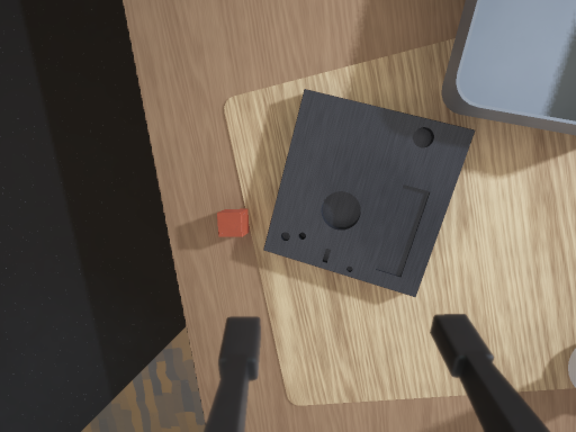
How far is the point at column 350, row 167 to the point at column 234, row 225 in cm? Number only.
16
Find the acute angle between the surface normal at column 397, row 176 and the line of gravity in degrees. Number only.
0
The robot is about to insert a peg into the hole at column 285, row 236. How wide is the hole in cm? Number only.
1
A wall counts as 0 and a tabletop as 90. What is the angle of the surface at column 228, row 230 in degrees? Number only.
90
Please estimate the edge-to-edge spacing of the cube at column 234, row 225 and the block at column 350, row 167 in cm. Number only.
3
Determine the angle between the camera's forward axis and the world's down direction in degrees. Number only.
14
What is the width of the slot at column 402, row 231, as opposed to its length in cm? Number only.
3
